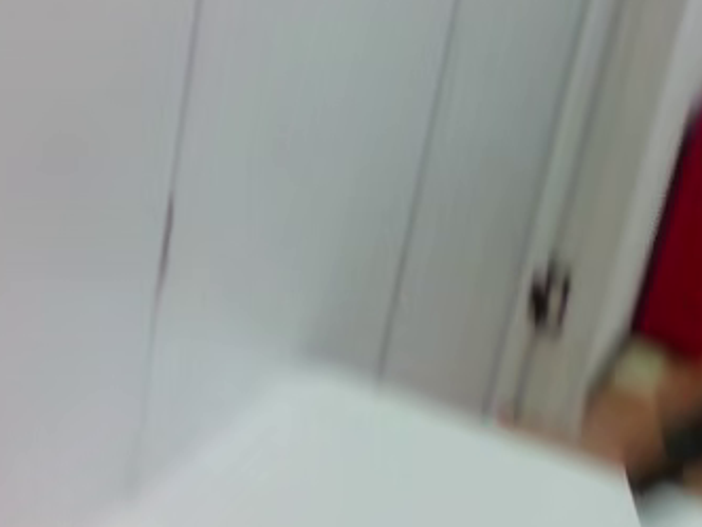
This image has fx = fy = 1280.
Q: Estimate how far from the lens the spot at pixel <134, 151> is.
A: Close to 59 cm.
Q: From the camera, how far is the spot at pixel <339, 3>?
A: I'd say 77 cm.
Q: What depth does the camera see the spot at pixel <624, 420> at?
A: Depth: 266 cm.
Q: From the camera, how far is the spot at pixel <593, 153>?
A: Depth: 252 cm.
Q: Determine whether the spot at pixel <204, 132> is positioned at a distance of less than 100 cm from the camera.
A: Yes.
